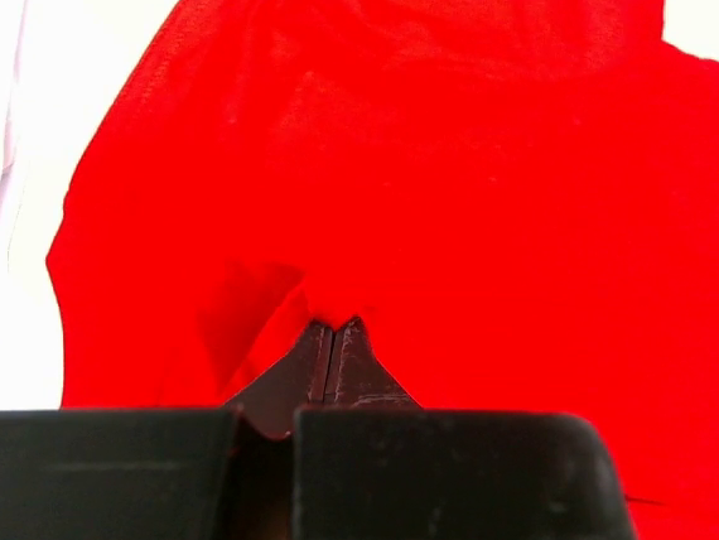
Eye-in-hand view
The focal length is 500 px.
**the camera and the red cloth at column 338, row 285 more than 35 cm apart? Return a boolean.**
false

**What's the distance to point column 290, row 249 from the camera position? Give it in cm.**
About 22.6 cm.

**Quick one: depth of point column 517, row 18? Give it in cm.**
It's about 22.2 cm away.

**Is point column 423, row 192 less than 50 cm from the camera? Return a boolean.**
true

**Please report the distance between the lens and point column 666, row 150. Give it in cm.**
It's 24.7 cm away.

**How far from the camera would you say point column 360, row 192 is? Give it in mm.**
Approximately 227 mm.

